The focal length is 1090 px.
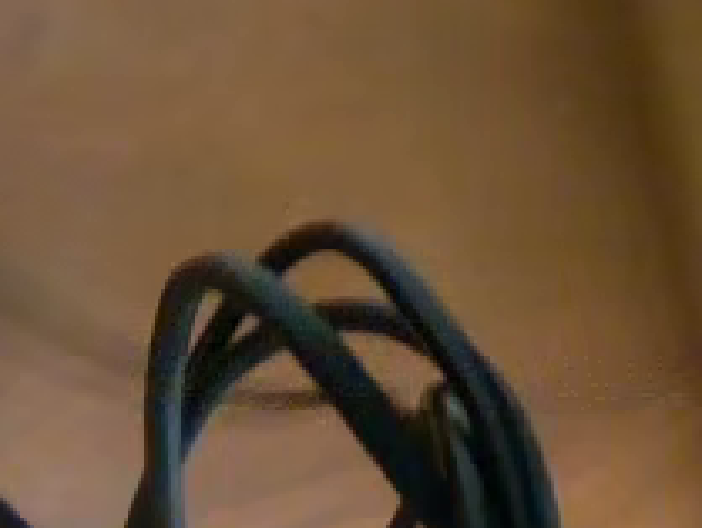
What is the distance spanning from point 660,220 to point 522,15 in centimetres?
24.8

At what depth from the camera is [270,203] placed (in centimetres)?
52.8

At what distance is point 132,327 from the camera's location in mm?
435

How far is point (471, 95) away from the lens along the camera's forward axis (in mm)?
739

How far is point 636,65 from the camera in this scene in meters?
1.005

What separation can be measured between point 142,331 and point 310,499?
111 mm

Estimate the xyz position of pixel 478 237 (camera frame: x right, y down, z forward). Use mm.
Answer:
(83, -17, 693)

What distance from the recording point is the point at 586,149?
2.962 ft

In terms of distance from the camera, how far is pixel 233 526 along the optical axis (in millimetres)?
448

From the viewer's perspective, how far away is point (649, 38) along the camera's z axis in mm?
1001

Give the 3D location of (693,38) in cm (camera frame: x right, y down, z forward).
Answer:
(31.6, -20.9, 97.8)

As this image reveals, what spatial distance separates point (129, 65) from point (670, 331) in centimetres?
63.0

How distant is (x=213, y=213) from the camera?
0.491m

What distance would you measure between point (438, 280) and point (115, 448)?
0.881 ft

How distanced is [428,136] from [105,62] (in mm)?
253

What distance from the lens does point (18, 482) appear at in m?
0.375

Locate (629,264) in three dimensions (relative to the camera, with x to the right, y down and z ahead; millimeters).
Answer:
(242, 0, 921)
